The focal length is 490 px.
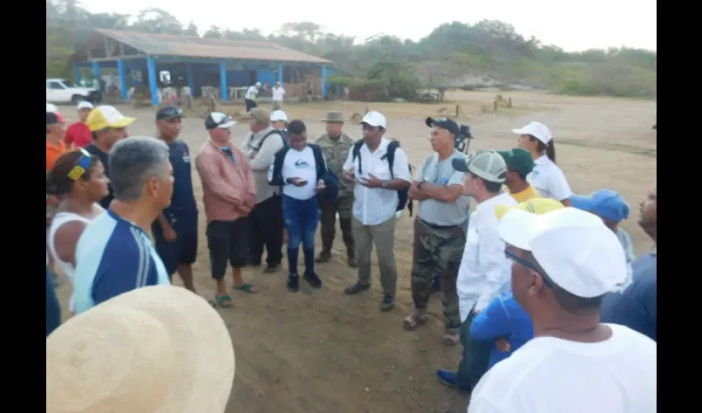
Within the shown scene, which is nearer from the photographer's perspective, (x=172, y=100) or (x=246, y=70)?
(x=172, y=100)

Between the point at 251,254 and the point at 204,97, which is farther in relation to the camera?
the point at 204,97

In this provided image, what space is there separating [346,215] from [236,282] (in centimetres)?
152

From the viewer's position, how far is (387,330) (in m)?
4.38

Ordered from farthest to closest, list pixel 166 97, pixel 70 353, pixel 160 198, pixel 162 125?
1. pixel 166 97
2. pixel 162 125
3. pixel 160 198
4. pixel 70 353

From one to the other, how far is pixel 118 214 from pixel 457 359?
9.37 feet

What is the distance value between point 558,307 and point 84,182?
99.8 inches

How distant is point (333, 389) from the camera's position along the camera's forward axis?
11.7 feet

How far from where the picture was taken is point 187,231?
443 cm

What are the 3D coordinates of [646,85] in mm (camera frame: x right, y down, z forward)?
(23459, -9613, 39000)

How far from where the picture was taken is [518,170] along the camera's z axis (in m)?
3.26

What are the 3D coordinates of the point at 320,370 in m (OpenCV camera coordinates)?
(-0.24, 1.27, 3.79)

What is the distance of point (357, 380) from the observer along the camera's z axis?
3678 mm

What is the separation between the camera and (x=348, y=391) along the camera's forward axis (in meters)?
3.54

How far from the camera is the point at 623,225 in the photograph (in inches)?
295

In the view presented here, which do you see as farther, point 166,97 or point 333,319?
point 166,97

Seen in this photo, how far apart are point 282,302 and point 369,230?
114 cm

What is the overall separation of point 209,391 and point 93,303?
77 centimetres

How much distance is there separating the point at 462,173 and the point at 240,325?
2.38 metres

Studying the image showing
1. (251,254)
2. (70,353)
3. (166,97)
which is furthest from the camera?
(166,97)

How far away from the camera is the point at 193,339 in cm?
157

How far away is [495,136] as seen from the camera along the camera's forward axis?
1777 centimetres

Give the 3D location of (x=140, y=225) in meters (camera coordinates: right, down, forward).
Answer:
(-0.96, 0.09, 2.25)
